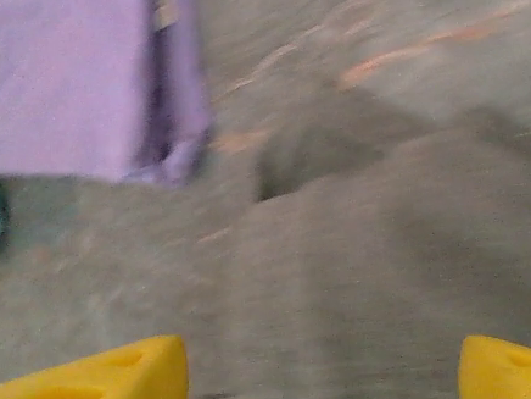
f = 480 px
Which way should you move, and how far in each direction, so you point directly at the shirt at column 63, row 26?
6.3 in to the left, 1.2 in up
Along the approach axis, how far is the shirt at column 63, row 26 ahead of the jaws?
9.3 in
